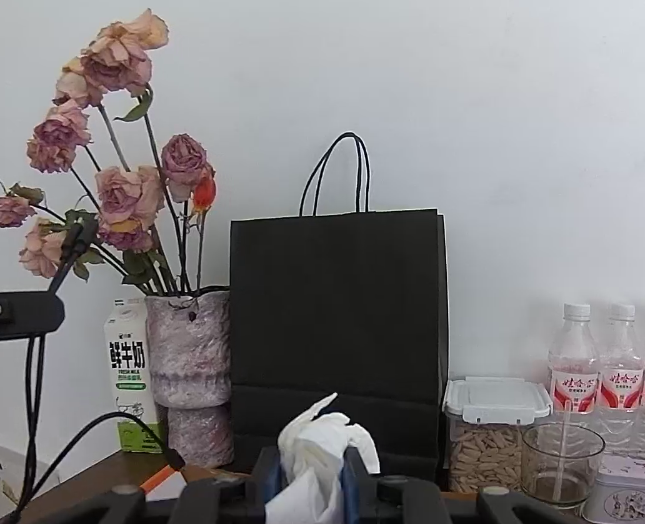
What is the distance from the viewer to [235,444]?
1.787 ft

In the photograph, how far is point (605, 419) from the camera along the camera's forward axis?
45.0cm

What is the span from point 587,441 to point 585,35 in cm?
50.6

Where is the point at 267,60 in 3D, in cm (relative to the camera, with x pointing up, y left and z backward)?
(30.1, 7.7, -64.0)

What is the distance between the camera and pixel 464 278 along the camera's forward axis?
0.56m

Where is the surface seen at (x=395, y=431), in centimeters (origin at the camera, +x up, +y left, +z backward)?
(-18.1, -8.1, -47.5)

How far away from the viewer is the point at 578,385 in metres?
0.46

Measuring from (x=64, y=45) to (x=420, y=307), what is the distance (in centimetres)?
88.5

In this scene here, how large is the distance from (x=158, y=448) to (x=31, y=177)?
24.65 inches

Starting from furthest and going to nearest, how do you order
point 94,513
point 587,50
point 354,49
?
point 354,49 → point 587,50 → point 94,513

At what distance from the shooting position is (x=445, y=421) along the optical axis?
47.4 centimetres

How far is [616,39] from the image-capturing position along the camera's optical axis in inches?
18.82

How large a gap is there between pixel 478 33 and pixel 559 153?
19.0cm

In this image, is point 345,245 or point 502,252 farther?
point 502,252

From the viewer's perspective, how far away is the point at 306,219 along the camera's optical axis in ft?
1.73

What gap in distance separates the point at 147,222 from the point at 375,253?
0.837 feet

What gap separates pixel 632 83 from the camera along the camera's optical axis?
0.48 meters

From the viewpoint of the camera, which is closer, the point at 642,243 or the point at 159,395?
the point at 642,243

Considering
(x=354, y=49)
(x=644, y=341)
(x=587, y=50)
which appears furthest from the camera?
(x=354, y=49)

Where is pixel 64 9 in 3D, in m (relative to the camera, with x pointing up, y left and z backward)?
(0.590, 0.548, -0.799)

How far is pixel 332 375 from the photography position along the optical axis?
0.50 m

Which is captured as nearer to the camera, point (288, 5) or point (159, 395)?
point (159, 395)

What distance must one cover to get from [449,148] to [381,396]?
0.32 m
